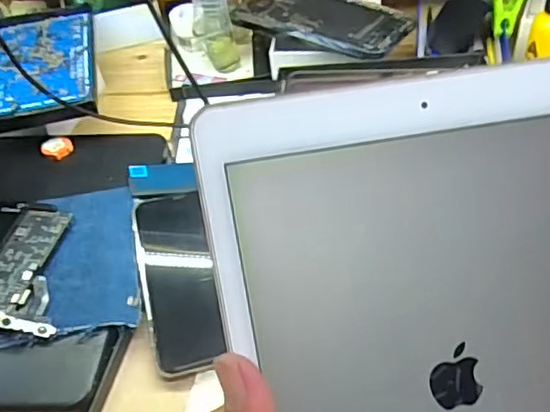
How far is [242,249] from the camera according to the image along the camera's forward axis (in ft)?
0.708

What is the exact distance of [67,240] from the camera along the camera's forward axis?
0.435m

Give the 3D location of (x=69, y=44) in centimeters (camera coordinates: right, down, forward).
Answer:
(-18.5, -14.6, 56.2)

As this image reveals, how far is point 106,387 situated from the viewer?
0.368 meters

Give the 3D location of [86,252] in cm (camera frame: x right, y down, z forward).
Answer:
(-13.2, 3.3, 42.8)

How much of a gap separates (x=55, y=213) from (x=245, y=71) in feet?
0.822

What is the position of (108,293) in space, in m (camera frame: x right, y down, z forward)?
(-0.111, 0.059, 0.404)

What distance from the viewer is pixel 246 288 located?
8.49 inches

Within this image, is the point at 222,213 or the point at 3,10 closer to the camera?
the point at 222,213

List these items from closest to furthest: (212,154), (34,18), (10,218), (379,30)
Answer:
(212,154) → (10,218) → (379,30) → (34,18)

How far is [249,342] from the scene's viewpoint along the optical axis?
0.711 feet

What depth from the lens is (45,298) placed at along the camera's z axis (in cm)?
40.0

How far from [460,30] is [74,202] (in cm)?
39.9

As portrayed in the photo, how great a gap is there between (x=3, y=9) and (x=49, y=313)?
1.296 feet

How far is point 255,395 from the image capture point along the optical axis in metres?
0.204

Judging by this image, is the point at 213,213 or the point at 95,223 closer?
the point at 213,213

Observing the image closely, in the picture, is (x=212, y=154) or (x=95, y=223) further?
(x=95, y=223)

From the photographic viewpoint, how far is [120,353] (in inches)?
15.09

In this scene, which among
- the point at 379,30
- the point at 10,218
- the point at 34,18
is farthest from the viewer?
the point at 34,18

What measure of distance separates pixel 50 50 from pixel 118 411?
1.121 feet

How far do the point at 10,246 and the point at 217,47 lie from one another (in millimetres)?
284

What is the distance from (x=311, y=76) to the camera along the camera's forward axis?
0.499 metres

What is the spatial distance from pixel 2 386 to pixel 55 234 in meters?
0.112
